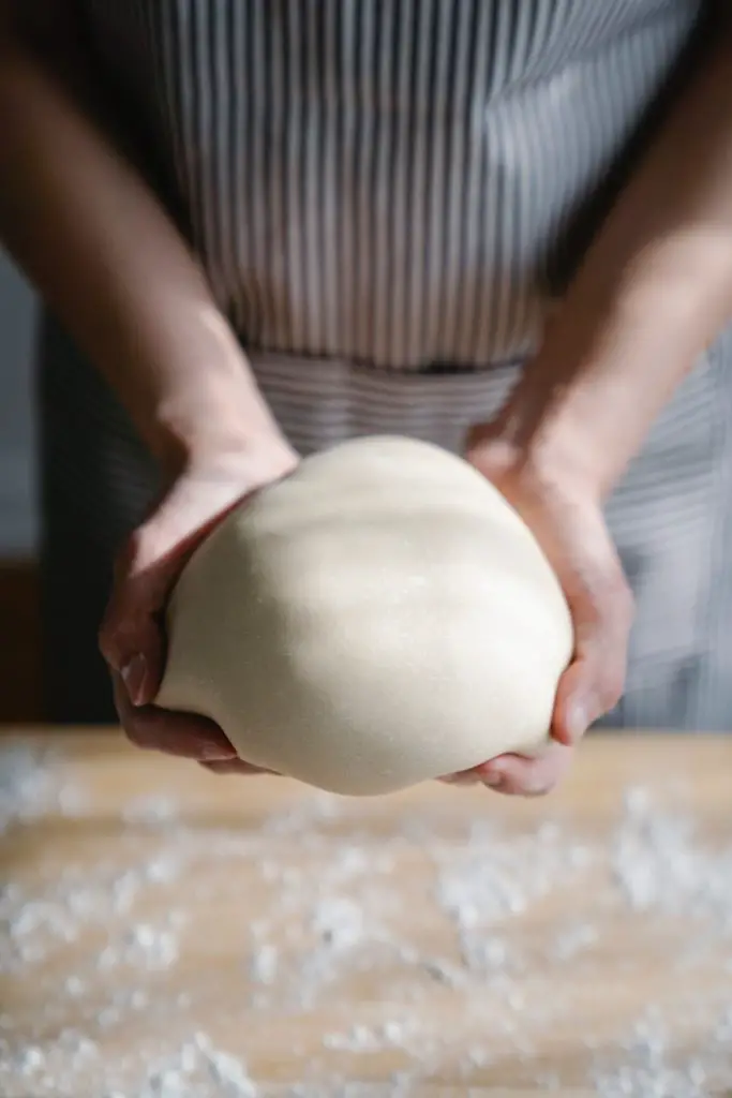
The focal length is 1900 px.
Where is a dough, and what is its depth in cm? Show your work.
Pixel: (371, 622)
Edge pixels: (170, 635), (565, 608)
Size in the image = √((565 − 170)² + (635 − 608)²) = 396 px
True size ≈ 19.0 cm
Depth = focal length × true size / size in the image = 1900 × 19.0 / 396 = 91.2 cm
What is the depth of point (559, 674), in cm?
94.4
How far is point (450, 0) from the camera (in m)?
1.007
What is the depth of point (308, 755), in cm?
90.2
